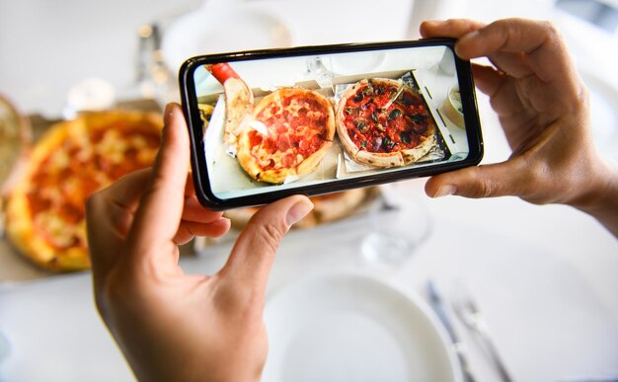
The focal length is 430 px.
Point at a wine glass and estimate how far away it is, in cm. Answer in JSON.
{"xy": [395, 228], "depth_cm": 55.4}
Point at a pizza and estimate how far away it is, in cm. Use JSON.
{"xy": [75, 181], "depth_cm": 60.9}
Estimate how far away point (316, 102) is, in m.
0.39
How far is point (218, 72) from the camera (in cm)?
36.3
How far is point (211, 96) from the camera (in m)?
0.36
